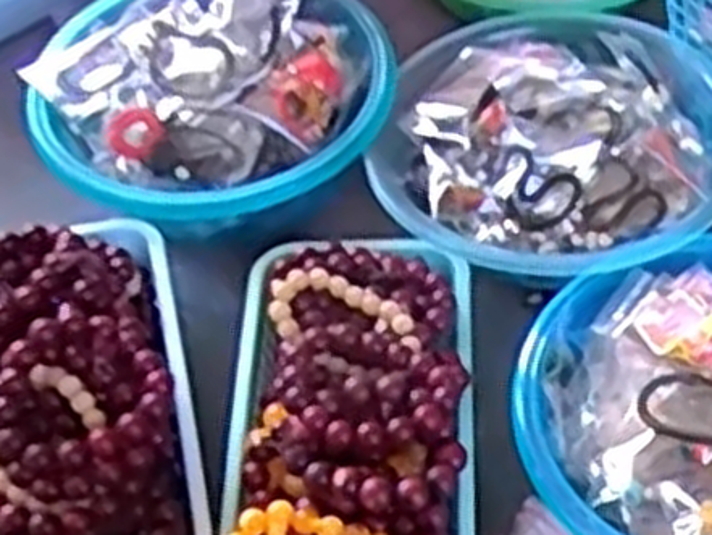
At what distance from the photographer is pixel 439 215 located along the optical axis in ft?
2.519

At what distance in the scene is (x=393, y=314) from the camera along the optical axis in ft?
2.286

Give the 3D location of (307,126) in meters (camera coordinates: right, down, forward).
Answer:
(-0.028, -0.088, 0.814)

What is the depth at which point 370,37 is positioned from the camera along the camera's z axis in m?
0.839

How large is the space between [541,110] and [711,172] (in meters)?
0.115

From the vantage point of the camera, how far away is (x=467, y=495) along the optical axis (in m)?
0.632

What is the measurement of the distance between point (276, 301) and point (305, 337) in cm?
3.0

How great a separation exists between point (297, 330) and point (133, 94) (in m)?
0.216

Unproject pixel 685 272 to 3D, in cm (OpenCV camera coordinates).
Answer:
(18.8, 0.2, 70.0)

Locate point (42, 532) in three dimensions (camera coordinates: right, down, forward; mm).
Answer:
(-152, 132, 658)

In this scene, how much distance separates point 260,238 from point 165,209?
2.30 inches

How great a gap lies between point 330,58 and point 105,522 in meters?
0.345

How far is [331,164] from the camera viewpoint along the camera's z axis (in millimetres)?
791

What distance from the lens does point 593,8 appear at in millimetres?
874

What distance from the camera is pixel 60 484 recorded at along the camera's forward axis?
655 millimetres

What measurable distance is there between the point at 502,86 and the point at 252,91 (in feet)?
0.513

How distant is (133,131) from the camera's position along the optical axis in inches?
32.11

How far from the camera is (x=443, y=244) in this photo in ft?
2.489
